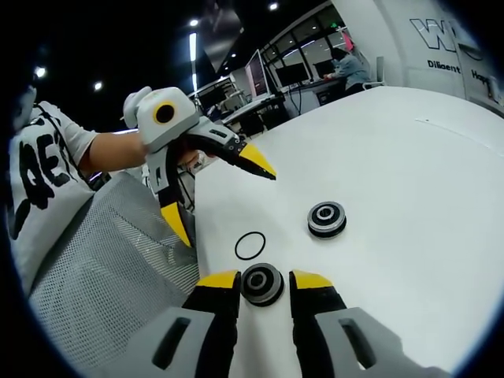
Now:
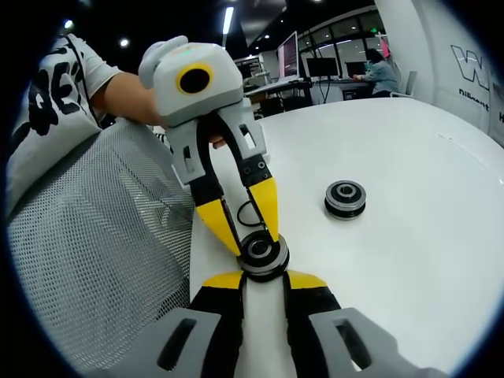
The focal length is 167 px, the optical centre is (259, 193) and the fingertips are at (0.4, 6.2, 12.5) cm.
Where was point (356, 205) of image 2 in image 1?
[337, 223]
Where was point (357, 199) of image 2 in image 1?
[337, 218]
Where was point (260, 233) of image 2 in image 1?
[256, 266]
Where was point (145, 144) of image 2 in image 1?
[137, 196]
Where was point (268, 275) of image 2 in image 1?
[267, 301]
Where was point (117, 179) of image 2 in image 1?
[121, 234]
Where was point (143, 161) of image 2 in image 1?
[139, 211]
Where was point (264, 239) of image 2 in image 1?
[259, 271]
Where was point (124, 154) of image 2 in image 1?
[121, 209]
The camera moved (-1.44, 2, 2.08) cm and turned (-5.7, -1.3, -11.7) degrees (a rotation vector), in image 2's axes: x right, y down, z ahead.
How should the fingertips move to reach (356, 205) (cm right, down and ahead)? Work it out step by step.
In image 1: (337, 223)
Lens distortion: too large to triangulate
Estimated depth ≈ 13.4 cm
Right of the camera ≈ 8.8 cm
Down from the camera ≈ 1.1 cm
Offset = (right, down, depth) − fingertips = (8.8, 1.1, 13.4) − (0.4, 6.2, 12.5) = (8.4, -5.1, 0.9) cm
Between the fingers? no
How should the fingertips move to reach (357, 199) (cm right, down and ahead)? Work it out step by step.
In image 1: (337, 218)
Lens distortion: too large to triangulate
Estimated depth ≈ 13.7 cm
Right of the camera ≈ 9.2 cm
Down from the camera ≈ 0.6 cm
Offset = (right, down, depth) − fingertips = (9.2, 0.6, 13.7) − (0.4, 6.2, 12.5) = (8.8, -5.6, 1.2) cm
Between the fingers? no
